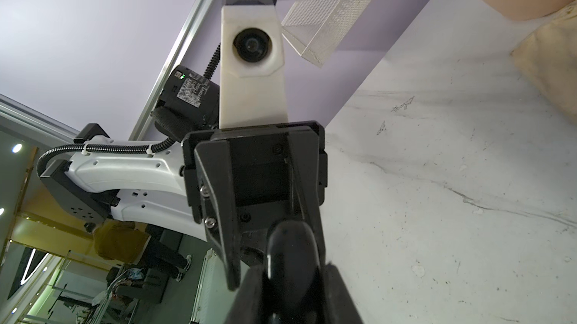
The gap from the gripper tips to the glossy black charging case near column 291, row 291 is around 0.6 inches.
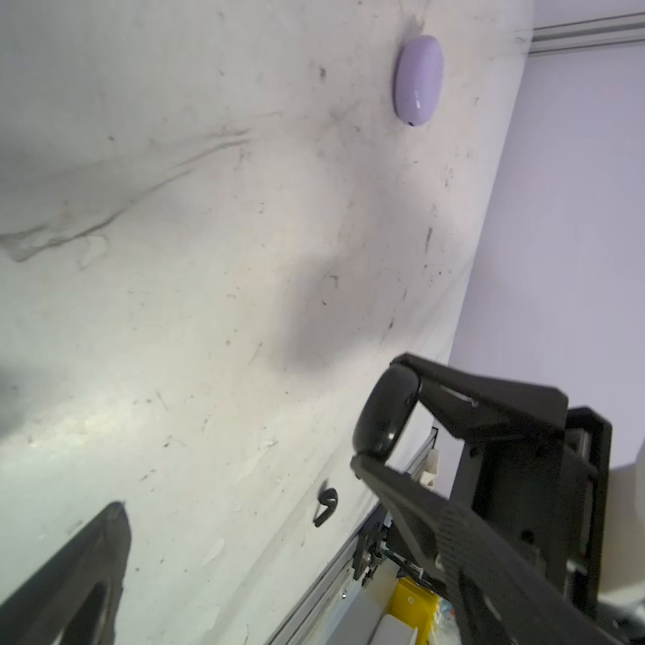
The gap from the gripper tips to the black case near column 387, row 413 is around 3.4 inches.
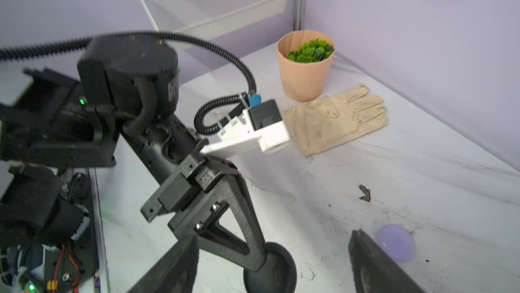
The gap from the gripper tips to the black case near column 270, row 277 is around 4.3 inches.
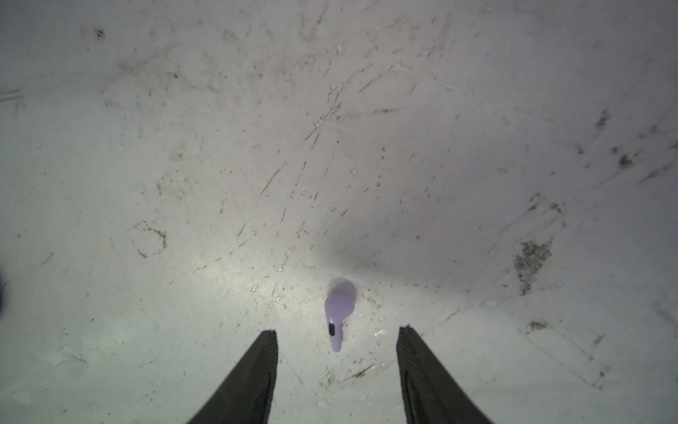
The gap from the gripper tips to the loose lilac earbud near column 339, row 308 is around 1.3 inches.
